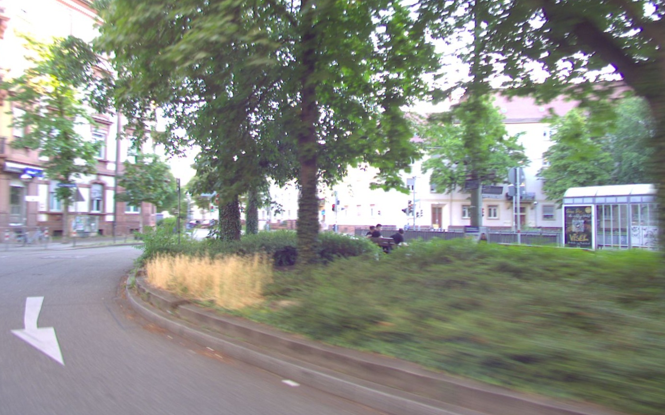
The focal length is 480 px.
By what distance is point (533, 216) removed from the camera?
5590cm

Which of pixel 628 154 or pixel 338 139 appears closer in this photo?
pixel 338 139

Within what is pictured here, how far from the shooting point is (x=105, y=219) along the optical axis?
34.1 m

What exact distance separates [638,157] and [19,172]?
42174mm

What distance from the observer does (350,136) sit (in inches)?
437

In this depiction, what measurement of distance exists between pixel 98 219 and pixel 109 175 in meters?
3.22

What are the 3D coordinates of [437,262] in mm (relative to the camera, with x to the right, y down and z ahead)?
(2004, 1009, 9119)

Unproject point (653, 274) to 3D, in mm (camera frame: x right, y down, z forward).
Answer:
(4277, 858, 6446)

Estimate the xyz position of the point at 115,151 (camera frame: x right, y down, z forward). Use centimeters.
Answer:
(-1613, -406, 3507)

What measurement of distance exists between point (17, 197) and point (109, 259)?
14913 millimetres

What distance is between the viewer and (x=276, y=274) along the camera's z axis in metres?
10.6

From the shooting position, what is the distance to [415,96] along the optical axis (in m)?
12.2

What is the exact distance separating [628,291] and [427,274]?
2794 mm

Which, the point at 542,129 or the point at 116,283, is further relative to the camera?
the point at 542,129

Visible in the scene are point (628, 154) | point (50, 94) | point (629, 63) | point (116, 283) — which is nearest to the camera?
point (629, 63)

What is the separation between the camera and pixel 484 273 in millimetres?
7451

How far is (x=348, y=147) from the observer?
34.4 ft

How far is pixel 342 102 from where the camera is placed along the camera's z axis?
1137cm

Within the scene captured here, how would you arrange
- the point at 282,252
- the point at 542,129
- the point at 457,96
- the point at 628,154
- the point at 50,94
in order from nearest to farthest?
the point at 457,96 → the point at 282,252 → the point at 50,94 → the point at 628,154 → the point at 542,129

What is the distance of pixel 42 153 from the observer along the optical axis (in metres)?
24.2

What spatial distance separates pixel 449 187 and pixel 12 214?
40.2 m

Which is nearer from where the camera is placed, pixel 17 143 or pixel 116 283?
pixel 116 283

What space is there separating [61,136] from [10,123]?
411 cm
